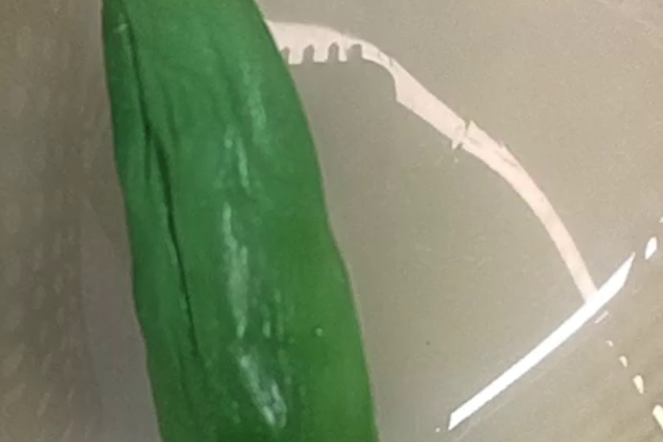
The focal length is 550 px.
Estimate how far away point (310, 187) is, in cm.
6.1
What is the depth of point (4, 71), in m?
0.090
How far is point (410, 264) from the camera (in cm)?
9.6
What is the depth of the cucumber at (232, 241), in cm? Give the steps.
Actual size ≈ 2.2 cm
Edge pixels: (133, 260), (327, 224)
Size in the image = √((327 - 133)² + (260 - 224)²) = 197 px
Depth = focal length × actual size / size in the image = 550 × 2.2 / 197 = 6.1 cm
